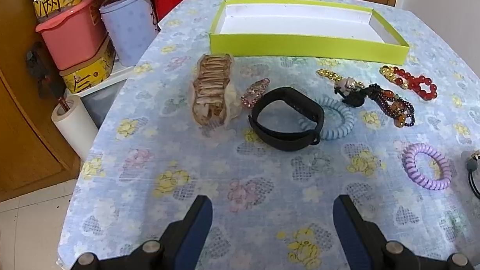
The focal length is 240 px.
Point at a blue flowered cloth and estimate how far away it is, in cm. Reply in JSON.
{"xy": [273, 260], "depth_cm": 14.0}
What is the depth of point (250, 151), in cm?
20.0
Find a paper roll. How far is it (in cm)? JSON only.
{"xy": [74, 123], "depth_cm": 61.0}
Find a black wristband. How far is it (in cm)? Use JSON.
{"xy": [282, 141], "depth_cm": 19.1}
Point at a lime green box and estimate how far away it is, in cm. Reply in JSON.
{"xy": [252, 26], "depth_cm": 35.7}
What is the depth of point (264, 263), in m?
0.139
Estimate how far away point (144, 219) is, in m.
0.153
